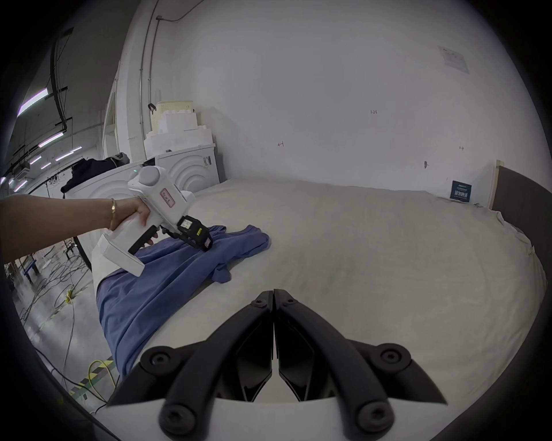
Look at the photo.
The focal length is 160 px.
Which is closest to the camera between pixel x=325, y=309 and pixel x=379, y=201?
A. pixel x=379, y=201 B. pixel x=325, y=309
B
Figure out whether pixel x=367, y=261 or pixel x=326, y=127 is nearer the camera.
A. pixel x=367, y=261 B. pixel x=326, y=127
A
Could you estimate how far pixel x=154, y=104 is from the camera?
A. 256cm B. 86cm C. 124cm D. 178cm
C
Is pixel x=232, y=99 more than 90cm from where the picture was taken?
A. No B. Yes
B
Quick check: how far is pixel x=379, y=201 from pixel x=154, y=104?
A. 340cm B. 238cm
B
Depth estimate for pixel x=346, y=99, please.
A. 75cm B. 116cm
A
